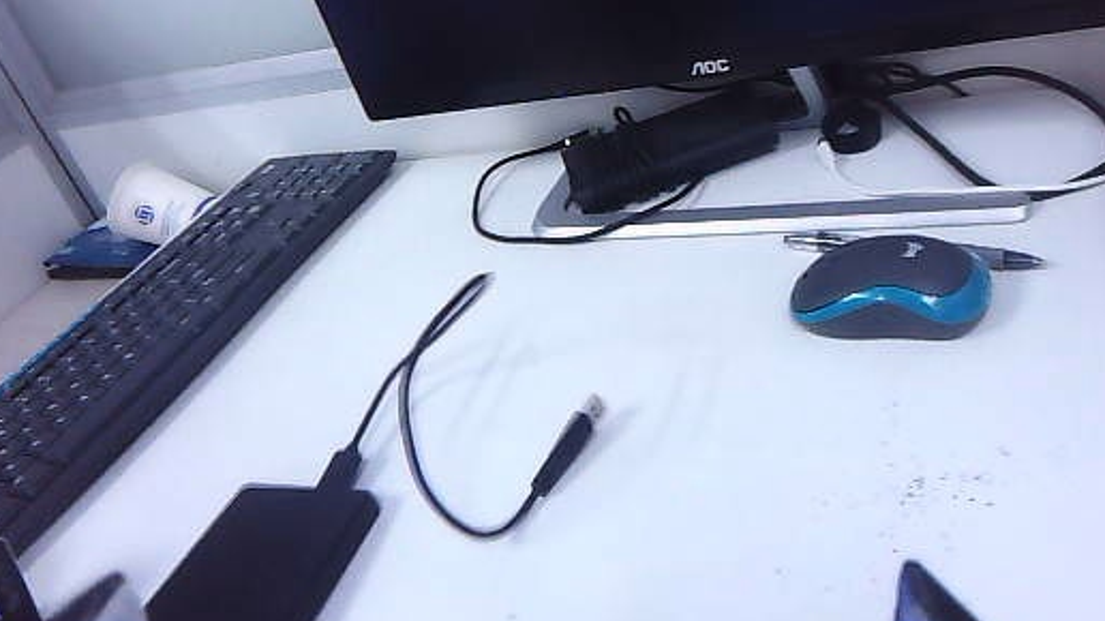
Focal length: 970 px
**What is the maximum extent of the mouse?
Options: 47 mm | 96 mm**
96 mm

**What's the spatial distance between the mouse located at <904, 285> and the keyboard located at <18, 459>?
Options: 2098 mm | 1323 mm | 834 mm | 526 mm**
526 mm

**how wide would u say the mouse is
Options: 26 mm | 13 mm | 53 mm**
53 mm

